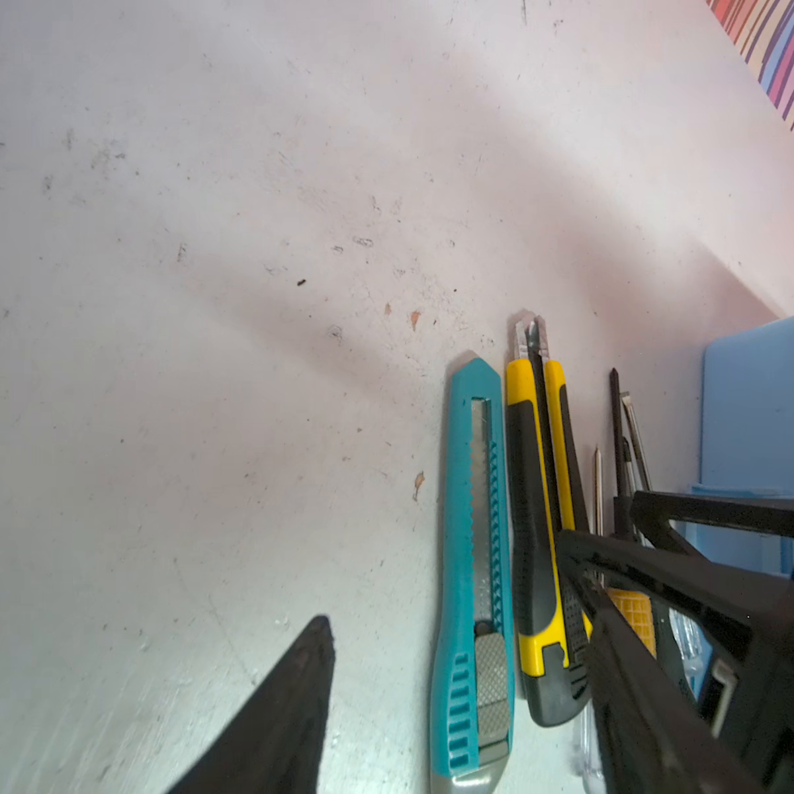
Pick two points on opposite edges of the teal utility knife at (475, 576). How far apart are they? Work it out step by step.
Actual size: about 2.8 cm
Endpoints: (441, 574), (509, 578)
Size in pixels = sqrt((509 - 441)^2 + (578 - 574)^2) = 68 px
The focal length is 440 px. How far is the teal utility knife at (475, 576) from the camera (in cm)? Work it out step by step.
Depth = focal length * actual size / size in pixels = 440 * 2.8 / 68 = 18.1 cm
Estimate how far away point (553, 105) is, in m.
0.260
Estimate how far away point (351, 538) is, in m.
0.161
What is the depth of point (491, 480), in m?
0.188
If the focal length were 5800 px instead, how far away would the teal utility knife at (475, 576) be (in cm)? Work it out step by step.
Depth = focal length * actual size / size in pixels = 5800 * 2.8 / 68 = 238.8 cm
